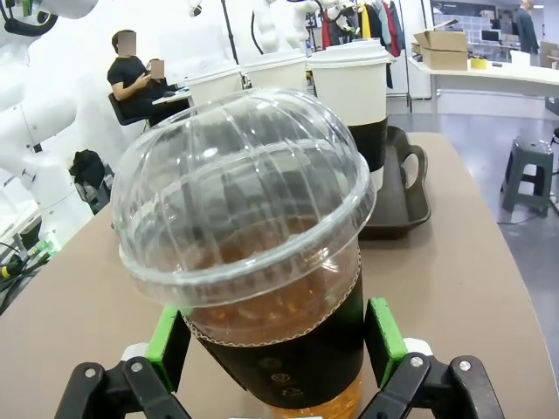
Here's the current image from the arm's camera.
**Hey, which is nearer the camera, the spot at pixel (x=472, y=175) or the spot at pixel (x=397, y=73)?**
spot at pixel (x=472, y=175)

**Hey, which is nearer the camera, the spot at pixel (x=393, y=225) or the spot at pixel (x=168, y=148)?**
spot at pixel (x=168, y=148)

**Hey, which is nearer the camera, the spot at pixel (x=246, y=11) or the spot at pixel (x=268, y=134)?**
spot at pixel (x=268, y=134)

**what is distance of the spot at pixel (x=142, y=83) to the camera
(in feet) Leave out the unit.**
7.4

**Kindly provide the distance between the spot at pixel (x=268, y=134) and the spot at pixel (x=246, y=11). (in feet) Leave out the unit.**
8.0

